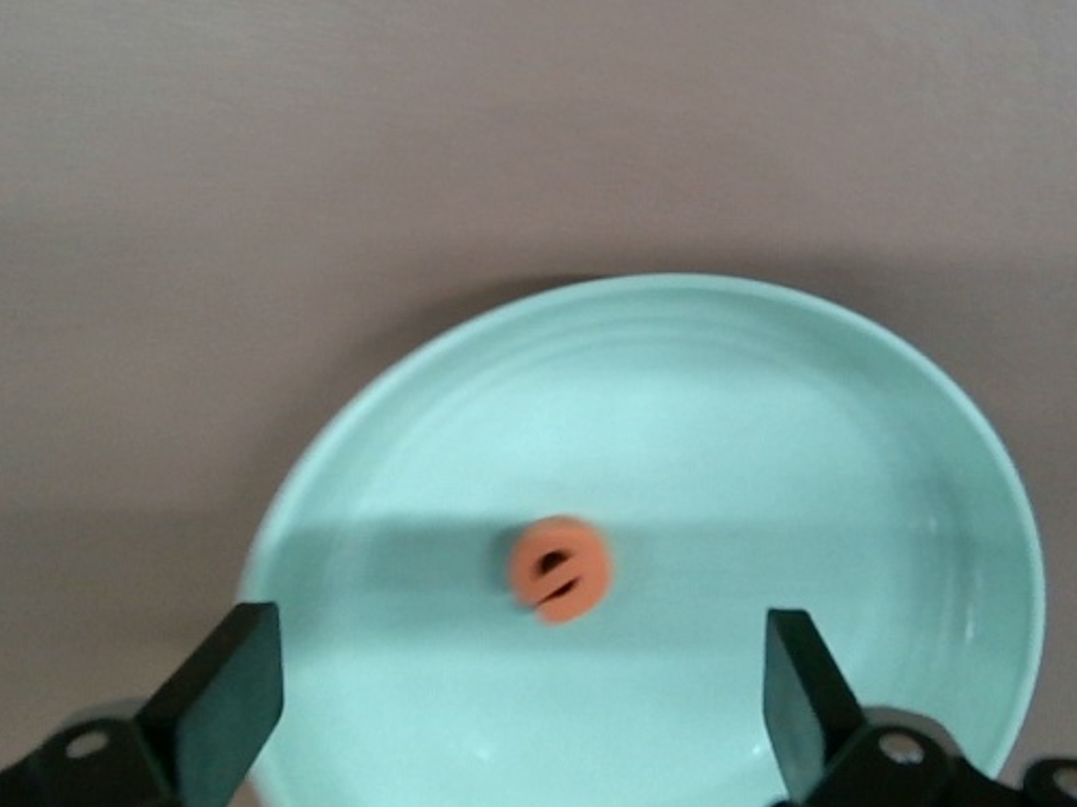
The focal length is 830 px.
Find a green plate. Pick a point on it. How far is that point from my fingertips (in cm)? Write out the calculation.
Where the fingertips would meet: at (529, 627), depth: about 16.4 cm
Green plate: at (751, 389), depth: about 20.8 cm
Forward = object depth - fingertip depth = 20.8 - 16.4 = 4.4 cm
Right of the fingertips: about 5.3 cm
Down from the fingertips: about -4.4 cm
Straight-line distance = sqrt(forward^2 + right^2 + down^2) = sqrt(4.4^2 + 5.3^2 + (-4.4)^2) = 8.2 cm
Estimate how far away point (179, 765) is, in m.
0.113
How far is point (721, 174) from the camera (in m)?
0.202
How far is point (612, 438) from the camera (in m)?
0.209
